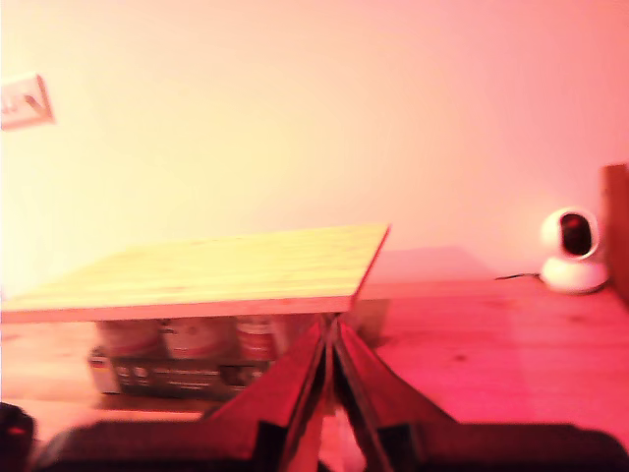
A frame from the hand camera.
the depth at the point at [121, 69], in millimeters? It's 837mm away.
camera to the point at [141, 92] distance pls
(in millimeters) Its depth is about 843mm.
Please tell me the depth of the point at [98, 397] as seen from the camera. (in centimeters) It's 58.9cm away.
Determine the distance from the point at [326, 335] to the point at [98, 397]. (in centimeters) Best guess: 58.6cm.
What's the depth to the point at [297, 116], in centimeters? 78.4cm, roughly.
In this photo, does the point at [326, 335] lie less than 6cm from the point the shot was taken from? no
